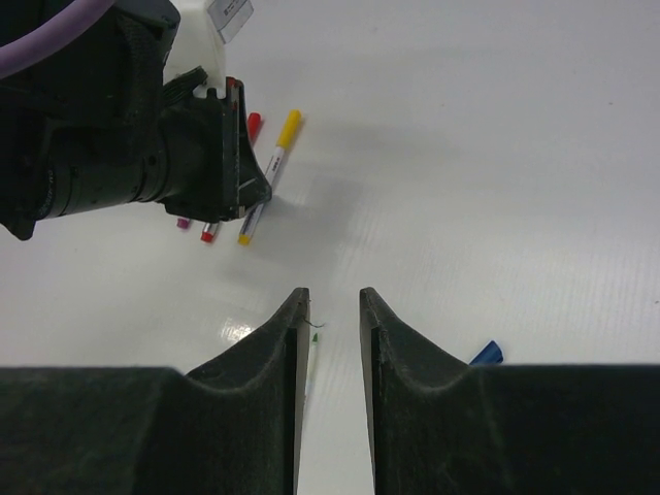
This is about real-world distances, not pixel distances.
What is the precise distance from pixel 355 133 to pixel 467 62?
0.407 ft

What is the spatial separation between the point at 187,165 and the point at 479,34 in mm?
307

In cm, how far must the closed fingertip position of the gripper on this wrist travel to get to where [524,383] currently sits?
11.7

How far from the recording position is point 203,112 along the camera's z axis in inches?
10.28

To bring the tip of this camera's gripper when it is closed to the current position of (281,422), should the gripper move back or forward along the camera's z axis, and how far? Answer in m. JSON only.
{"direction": "back", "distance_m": 0.075}

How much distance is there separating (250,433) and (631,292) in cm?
30.5

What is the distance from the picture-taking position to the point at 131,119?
18.4 centimetres

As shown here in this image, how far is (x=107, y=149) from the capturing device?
0.638 ft

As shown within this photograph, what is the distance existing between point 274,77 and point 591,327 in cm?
37.7

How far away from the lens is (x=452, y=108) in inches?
14.28

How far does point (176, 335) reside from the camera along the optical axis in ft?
1.170

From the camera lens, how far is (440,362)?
3.13 inches

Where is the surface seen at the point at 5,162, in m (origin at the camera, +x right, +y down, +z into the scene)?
(-0.140, -0.038, 0.169)

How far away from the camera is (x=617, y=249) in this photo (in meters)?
0.285

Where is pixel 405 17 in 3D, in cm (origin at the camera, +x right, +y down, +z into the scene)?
(7.2, -24.5, 41.7)

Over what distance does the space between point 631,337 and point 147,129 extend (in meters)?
0.317

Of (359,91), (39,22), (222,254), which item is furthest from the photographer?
(359,91)

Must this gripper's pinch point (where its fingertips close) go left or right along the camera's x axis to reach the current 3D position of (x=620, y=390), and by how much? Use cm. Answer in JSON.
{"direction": "right", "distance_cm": 2.5}

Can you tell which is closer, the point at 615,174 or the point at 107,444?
the point at 107,444

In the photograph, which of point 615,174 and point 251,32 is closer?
point 615,174

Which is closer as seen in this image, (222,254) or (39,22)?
(39,22)

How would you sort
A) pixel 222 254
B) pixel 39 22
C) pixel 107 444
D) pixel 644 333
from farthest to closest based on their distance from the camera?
pixel 222 254 → pixel 644 333 → pixel 39 22 → pixel 107 444

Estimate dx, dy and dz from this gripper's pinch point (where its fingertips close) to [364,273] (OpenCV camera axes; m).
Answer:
(0.024, 0.001, 0.181)

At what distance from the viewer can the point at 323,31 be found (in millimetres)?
442

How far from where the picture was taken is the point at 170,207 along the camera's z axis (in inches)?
11.87

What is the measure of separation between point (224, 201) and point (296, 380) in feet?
0.669

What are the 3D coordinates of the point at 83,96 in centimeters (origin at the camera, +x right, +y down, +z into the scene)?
(-10.7, -6.6, 16.8)
